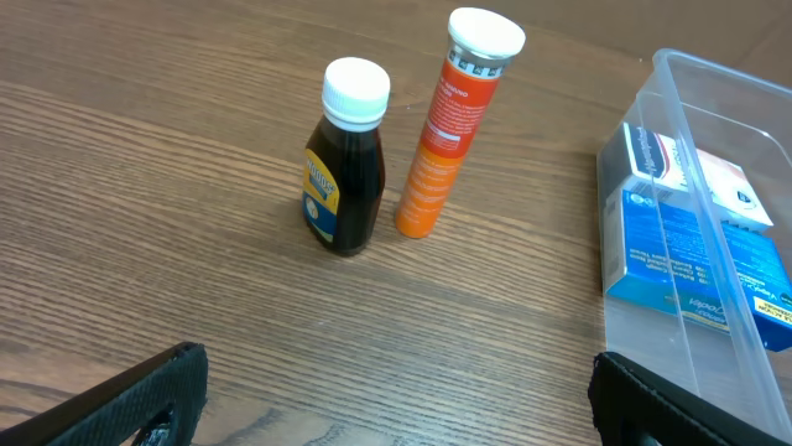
Approach-axis distance from fingertips to the dark bottle at (344, 161), please.
A: 5.5 cm
B: 12.0 cm
C: 26.2 cm
D: 57.2 cm
Answer: B
How much left-right adjustment before the fingers are lined up with the dark bottle at (344, 161)?
A: right by 2.5 cm
B: left by 2.5 cm
Answer: B
To reach the orange tube at (452, 124), how far do I go left or right, up or down, forward or back?
A: left by 2.8 cm, then down by 2.9 cm, then forward by 13.0 cm
B: right by 2.8 cm, then up by 2.9 cm, then forward by 13.0 cm
C: right by 2.8 cm, then down by 2.9 cm, then forward by 13.0 cm
D: left by 2.8 cm, then up by 2.9 cm, then forward by 13.0 cm
Answer: B
